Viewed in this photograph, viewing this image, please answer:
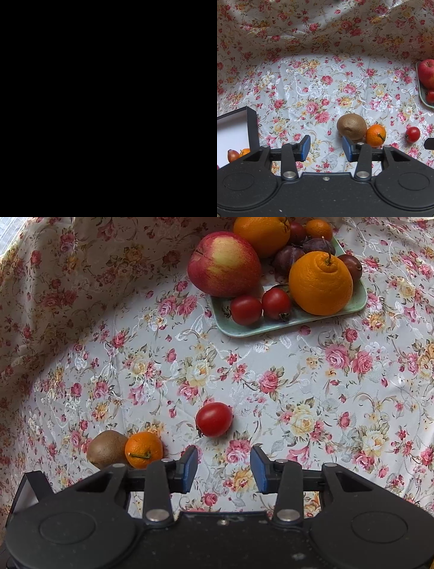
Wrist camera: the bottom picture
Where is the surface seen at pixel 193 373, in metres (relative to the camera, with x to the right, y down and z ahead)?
(-0.026, -0.022, 0.249)

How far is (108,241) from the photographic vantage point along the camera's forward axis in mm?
198

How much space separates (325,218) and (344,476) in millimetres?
320

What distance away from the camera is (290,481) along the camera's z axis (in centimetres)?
7.4

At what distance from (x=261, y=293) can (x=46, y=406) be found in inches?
15.27

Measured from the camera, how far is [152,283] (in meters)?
0.278

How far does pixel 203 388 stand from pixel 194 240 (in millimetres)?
196

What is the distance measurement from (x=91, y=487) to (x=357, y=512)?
91mm

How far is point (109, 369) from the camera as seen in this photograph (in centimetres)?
27.9

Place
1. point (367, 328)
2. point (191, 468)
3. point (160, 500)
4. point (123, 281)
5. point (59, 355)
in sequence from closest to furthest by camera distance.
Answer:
1. point (160, 500)
2. point (191, 468)
3. point (367, 328)
4. point (123, 281)
5. point (59, 355)

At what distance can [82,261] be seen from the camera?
20.6 cm

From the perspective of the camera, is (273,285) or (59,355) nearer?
(273,285)

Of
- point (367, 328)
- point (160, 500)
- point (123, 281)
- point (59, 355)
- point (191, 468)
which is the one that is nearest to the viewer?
point (160, 500)

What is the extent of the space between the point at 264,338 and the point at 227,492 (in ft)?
0.568

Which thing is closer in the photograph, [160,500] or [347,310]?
[160,500]

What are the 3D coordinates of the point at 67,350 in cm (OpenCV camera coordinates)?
(-25.2, -7.2, 31.0)

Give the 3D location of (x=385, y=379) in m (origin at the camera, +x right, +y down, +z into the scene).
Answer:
(0.183, -0.016, 0.194)

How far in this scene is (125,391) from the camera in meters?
0.267

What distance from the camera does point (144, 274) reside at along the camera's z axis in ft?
0.881

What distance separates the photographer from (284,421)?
21.9 centimetres

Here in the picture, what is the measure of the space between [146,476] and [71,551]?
0.142ft

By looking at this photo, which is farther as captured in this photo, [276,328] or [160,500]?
[276,328]

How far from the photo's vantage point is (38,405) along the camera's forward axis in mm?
320
